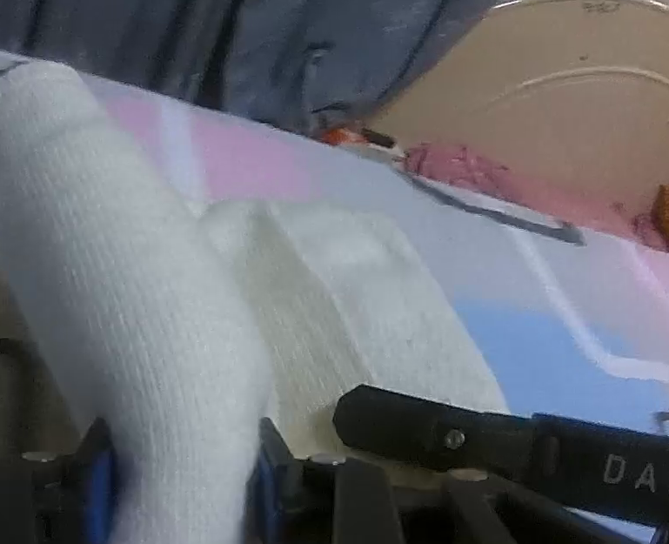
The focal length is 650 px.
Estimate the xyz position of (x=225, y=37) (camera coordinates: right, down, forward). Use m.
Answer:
(-0.204, -0.471, 1.228)

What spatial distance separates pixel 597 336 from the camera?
0.495 meters

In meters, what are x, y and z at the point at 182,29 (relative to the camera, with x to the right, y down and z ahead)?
(-0.287, -0.486, 1.200)

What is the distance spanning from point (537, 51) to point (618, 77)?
0.945 ft

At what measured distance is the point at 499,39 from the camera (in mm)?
1451

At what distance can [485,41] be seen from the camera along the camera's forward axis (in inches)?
56.79

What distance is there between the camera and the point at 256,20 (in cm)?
120.6

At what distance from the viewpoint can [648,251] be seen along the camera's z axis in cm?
70.7

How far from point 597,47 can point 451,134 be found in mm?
479

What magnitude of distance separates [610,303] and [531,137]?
3.856 feet

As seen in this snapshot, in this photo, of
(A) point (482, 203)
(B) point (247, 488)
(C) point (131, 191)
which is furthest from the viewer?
(A) point (482, 203)

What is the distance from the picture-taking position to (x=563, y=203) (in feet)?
5.891

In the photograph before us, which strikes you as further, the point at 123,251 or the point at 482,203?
the point at 482,203

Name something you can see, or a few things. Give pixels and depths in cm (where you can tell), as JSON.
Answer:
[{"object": "cloth", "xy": [377, 312]}, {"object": "small white knit garment", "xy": [134, 312], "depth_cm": 14.0}, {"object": "cream headboard", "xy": [612, 122], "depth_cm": 167.9}]

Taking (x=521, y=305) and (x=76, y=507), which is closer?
(x=76, y=507)

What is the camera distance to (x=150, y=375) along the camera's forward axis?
0.133 meters

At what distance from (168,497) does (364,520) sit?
5.4cm

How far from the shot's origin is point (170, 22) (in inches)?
47.22
